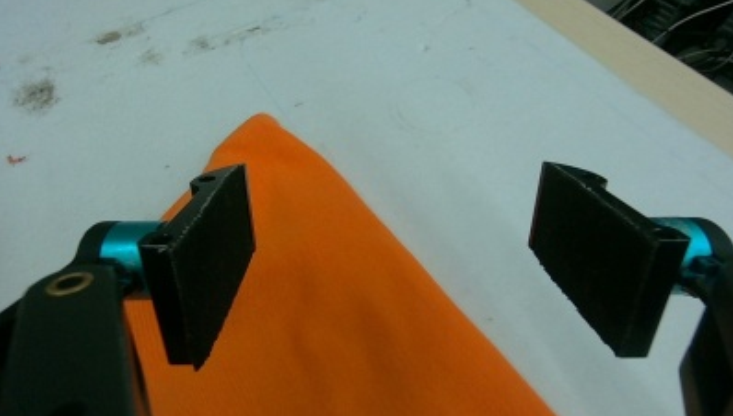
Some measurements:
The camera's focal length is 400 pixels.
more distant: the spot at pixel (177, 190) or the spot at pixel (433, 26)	the spot at pixel (433, 26)
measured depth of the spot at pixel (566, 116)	253 mm
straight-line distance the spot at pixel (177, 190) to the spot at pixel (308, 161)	78 mm
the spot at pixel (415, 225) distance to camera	213 mm
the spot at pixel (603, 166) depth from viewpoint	233 mm
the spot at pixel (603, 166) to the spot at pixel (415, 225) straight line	118 mm
